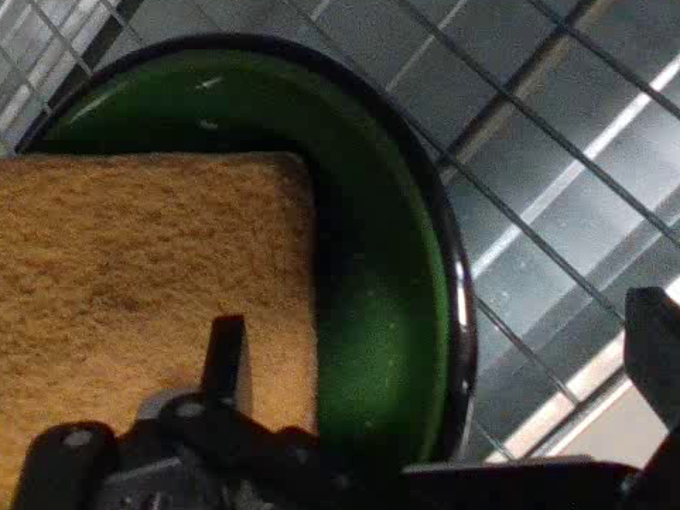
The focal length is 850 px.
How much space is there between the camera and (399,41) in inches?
11.61

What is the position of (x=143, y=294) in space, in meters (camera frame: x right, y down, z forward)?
(-0.055, 0.011, 0.237)

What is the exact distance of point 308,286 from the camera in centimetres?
24.4

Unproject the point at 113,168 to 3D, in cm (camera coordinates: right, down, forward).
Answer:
(-6.5, -2.5, 24.4)

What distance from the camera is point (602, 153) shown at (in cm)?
25.7

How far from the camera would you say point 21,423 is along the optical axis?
22.9cm

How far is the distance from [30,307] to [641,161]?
17.9 centimetres

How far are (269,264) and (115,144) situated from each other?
0.229 ft

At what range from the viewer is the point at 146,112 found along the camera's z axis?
260 millimetres

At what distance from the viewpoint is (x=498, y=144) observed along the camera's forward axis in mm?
275

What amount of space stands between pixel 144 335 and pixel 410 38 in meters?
0.137

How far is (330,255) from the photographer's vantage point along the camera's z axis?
0.801ft

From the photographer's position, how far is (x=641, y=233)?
25.0 cm

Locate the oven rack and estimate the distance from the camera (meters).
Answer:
(578, 75), 0.267 meters

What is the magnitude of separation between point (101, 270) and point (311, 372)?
66 millimetres

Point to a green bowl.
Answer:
(389, 301)
